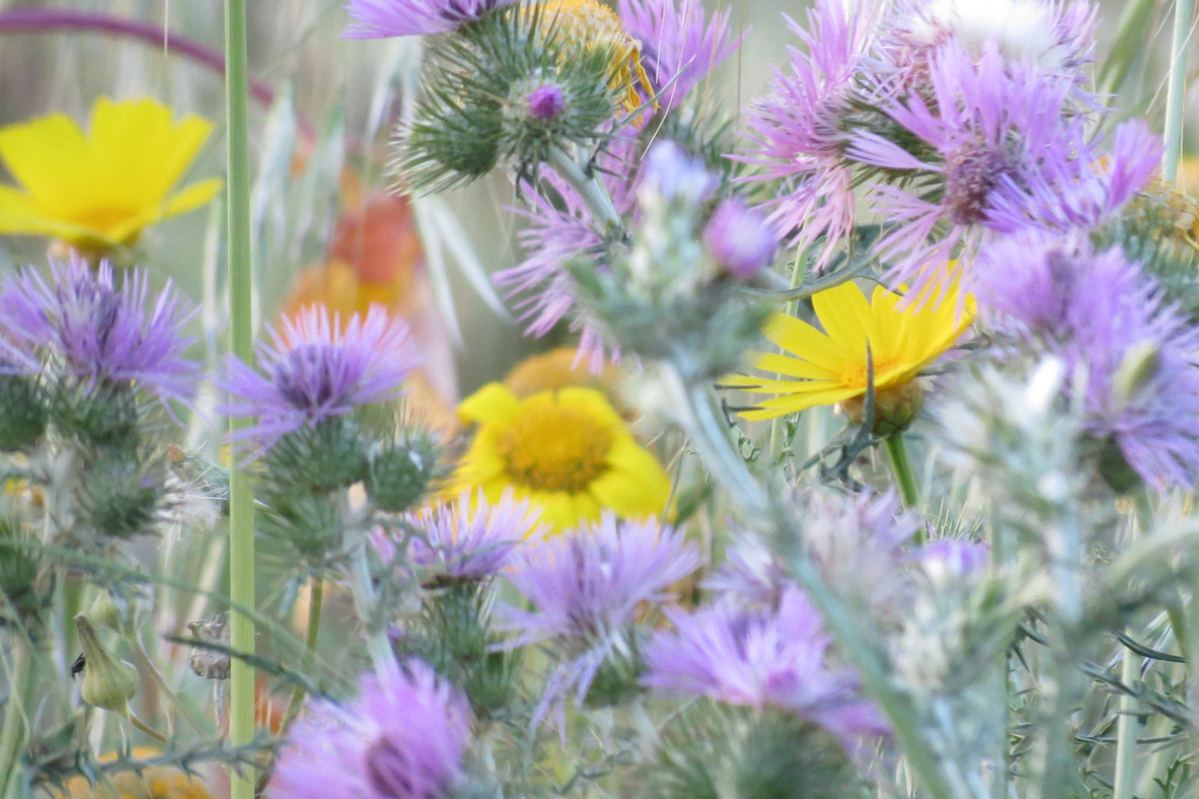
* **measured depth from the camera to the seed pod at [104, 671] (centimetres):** 32.2
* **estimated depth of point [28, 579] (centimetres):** 31.7
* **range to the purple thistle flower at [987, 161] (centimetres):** 31.7
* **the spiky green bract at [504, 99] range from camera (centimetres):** 33.8
